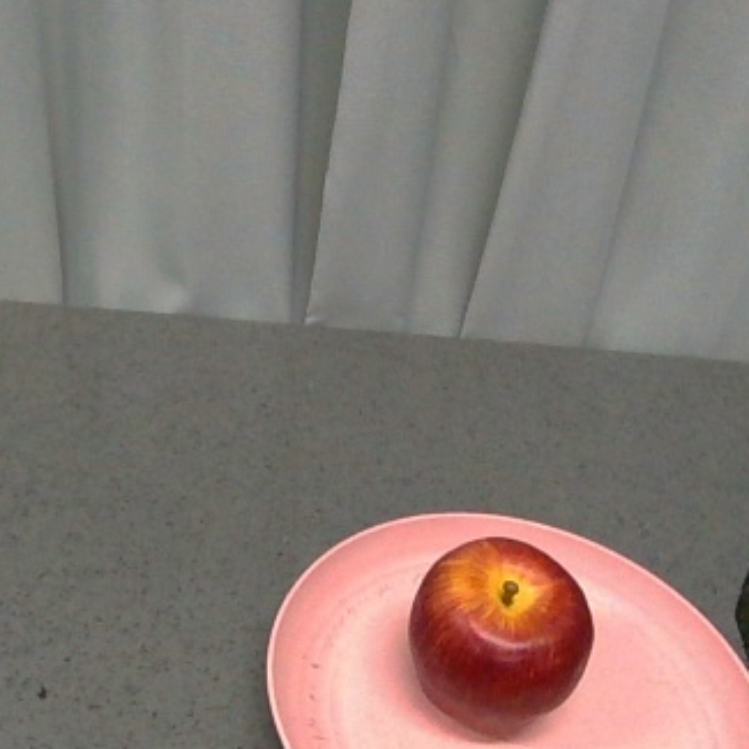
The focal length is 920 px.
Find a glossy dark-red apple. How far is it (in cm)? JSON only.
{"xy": [498, 618], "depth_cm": 38.7}
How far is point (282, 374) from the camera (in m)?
0.680
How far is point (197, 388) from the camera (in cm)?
65.8
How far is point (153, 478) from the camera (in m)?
0.568
